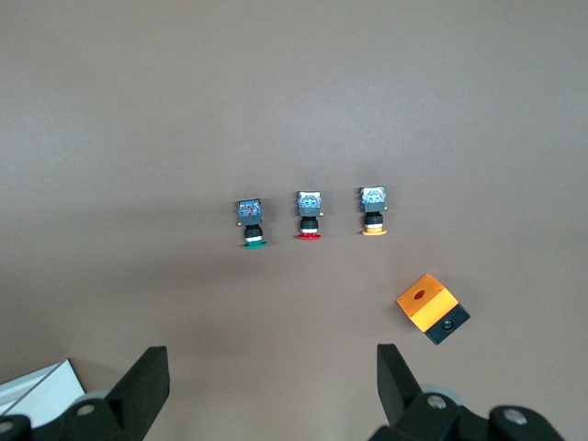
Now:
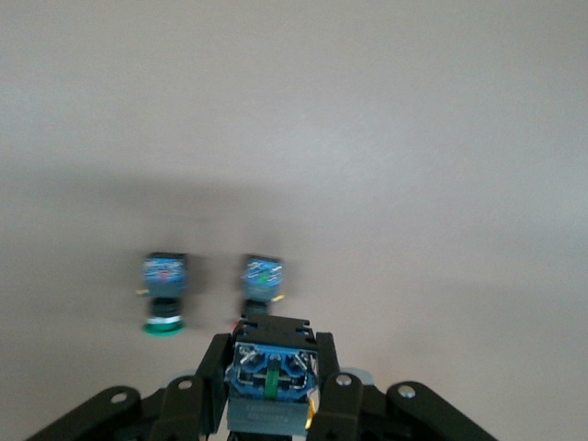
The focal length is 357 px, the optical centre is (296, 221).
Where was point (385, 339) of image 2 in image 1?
[396, 233]
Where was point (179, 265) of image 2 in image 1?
[256, 204]
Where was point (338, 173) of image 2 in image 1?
[344, 129]
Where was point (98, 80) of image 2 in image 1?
[190, 101]
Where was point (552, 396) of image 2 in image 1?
[523, 256]
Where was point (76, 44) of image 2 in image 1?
[174, 83]
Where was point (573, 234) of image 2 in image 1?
[516, 140]
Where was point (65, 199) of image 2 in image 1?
[182, 177]
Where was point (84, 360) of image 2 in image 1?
[208, 276]
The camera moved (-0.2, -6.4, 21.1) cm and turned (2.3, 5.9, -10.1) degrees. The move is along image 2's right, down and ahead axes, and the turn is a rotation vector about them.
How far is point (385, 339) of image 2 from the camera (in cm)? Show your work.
In image 1: (396, 233)
Lens distortion: small
Without the rotation = (396, 233) rotated by (-2.3, -5.9, 10.1) degrees = (353, 261)
Shift in y = 261 - 339 = -78 px
Pixels from centre = 261 - 221 = 40 px
Depth = (focal length * move down - pixels from centre * move ahead) / shift = (357 * (-6.4) - 40 * 21.1) / (-78) = (-2284.8 - 844) / (-78) = -3128.8 / (-78) = 40.1 cm
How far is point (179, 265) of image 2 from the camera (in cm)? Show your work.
In image 1: (256, 204)
Lens distortion: small
Without the rotation = (256, 204) rotated by (-2.3, -5.9, 10.1) degrees = (221, 208)
Shift in y = 208 - 265 = -57 px
Pixels from centre = 208 - 221 = -13 px
Depth = (focal length * move down - pixels from centre * move ahead) / shift = (357 * (-6.4) - (-13) * 21.1) / (-57) = (-2284.8 - (-274.3)) / (-57) = -2010.5 / (-57) = 35.3 cm
